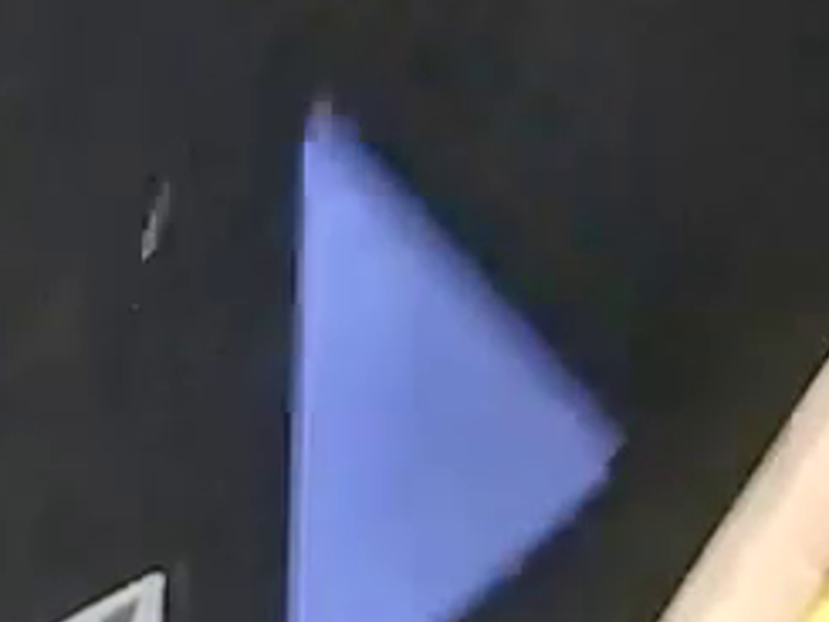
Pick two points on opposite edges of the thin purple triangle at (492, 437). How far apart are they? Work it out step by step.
Real size: about 3.9 cm
Edge pixels: (288, 434), (620, 440)
Size in pixels = sqrt((620 - 288)^2 + (440 - 434)^2) = 332 px
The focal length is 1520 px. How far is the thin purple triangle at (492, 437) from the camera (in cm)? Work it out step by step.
Distance = focal length * real size / size in pixels = 1520 * 3.9 / 332 = 17.9 cm
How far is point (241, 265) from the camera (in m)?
0.172
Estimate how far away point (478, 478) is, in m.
0.178
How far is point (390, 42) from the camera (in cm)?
16.7
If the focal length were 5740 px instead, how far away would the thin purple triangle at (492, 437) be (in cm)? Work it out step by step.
Distance = focal length * real size / size in pixels = 5740 * 3.9 / 332 = 67.4 cm
